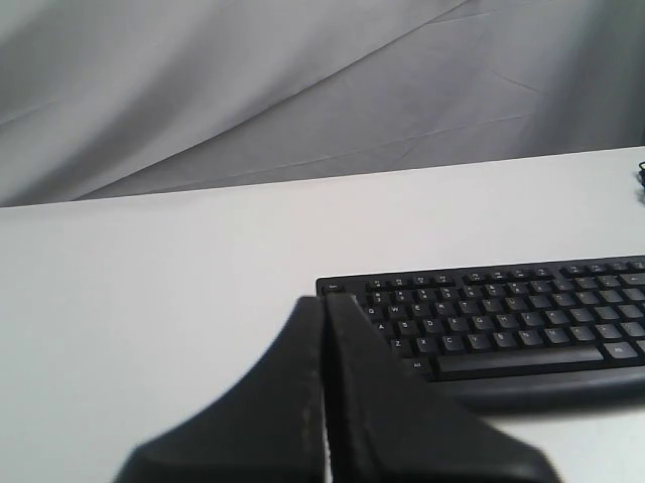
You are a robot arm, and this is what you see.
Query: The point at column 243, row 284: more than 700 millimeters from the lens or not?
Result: No.
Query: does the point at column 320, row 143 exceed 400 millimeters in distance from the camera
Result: Yes.
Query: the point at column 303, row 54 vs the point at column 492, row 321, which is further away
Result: The point at column 303, row 54 is the more distant one.
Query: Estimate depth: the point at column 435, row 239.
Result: Looks like 516 millimeters.
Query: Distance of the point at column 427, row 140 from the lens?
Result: It's 1014 millimeters away.
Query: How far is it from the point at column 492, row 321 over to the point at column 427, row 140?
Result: Roughly 697 millimeters in a straight line.
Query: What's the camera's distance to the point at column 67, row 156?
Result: It's roughly 839 millimeters from the lens.
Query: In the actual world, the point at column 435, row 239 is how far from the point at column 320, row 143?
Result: About 499 millimeters.
